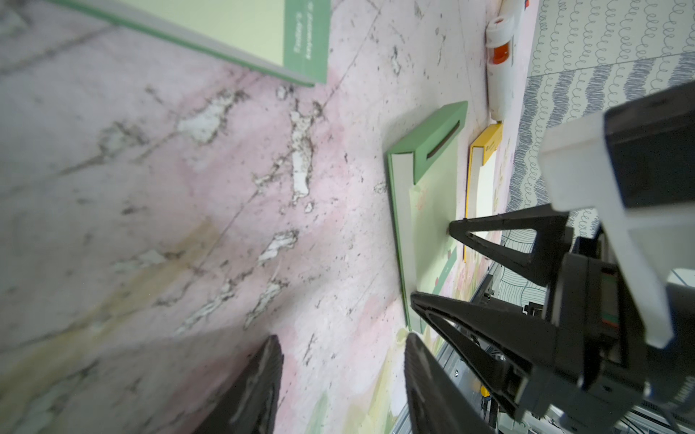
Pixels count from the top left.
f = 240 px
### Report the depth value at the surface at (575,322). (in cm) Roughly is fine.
11 centimetres.

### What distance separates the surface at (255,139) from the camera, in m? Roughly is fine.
0.08 metres.

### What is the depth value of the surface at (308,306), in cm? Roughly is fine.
11 centimetres.

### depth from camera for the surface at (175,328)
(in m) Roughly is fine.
0.07 metres.

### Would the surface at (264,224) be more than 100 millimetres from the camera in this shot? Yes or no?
No.

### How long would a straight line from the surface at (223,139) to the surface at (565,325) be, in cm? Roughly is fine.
16 centimetres.

